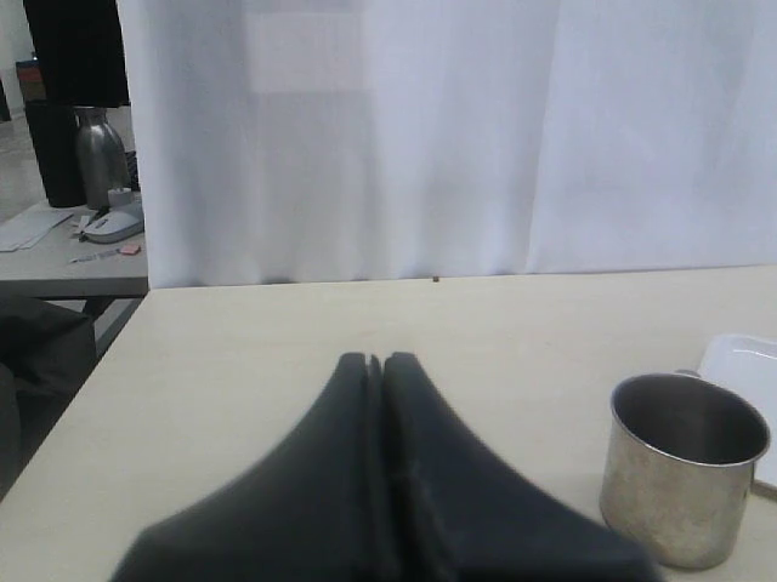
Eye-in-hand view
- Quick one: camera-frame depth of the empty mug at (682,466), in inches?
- 12.4 inches.
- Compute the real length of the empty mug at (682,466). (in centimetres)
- 10.3 centimetres.
